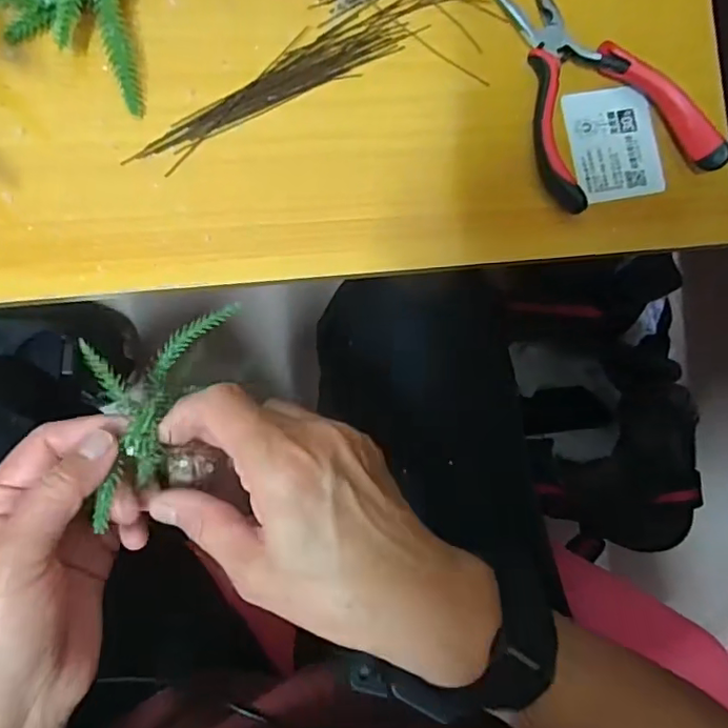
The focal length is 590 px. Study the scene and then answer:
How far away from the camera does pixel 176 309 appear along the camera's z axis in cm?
77.6

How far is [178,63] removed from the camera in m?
0.280

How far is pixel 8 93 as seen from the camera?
0.870 feet

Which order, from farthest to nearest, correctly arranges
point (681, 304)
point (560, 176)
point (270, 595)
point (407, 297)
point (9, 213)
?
point (681, 304) → point (407, 297) → point (560, 176) → point (9, 213) → point (270, 595)

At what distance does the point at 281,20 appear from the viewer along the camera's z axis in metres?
0.287

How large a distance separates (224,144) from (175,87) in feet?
0.118

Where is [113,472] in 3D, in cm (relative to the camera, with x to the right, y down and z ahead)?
(-10.7, 4.6, 24.7)

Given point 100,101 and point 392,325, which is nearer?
point 100,101

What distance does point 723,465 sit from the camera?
2.865 feet

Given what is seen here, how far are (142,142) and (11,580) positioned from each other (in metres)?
0.198

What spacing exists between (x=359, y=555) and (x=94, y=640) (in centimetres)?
12.8

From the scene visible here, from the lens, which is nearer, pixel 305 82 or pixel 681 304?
pixel 305 82

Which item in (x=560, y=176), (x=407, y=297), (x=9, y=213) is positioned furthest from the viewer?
(x=407, y=297)

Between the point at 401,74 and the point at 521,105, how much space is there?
0.065 m

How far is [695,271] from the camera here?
2.795ft

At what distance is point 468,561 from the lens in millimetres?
245

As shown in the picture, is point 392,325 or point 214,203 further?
point 392,325

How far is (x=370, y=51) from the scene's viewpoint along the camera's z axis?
29.6 cm

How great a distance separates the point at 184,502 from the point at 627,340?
685mm

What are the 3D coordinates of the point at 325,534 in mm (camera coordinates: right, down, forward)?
(-15, 63, 219)

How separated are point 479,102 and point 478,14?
4.7 cm

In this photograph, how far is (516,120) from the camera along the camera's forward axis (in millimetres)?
306

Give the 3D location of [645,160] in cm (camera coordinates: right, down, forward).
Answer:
(15.0, -10.9, 31.9)
